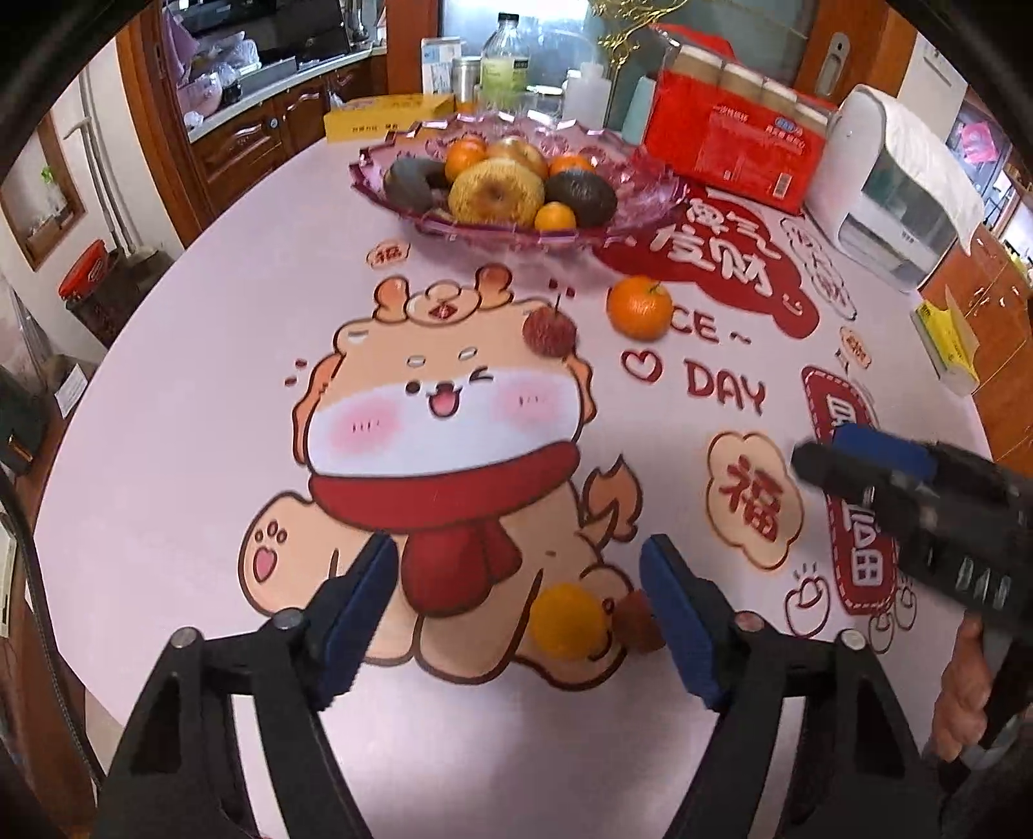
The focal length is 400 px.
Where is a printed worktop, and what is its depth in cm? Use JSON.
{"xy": [193, 386], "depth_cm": 21.9}
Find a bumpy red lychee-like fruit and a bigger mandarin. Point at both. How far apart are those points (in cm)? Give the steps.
Bumpy red lychee-like fruit: pixel (549, 332), depth ~ 23.0 cm
Bigger mandarin: pixel (638, 308), depth ~ 23.7 cm
Difference in the image plane ~ 6.2 cm
Depth difference = 23.7 - 23.0 = 0.7 cm
Distance = sqrt(difference in the image plane**2 + depth difference**2) = sqrt(6.2**2 + 0.7**2) = 6.2 cm
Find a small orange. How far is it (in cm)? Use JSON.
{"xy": [569, 619], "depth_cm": 15.1}
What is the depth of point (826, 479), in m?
0.11
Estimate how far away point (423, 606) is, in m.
0.17
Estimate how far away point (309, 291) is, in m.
0.27
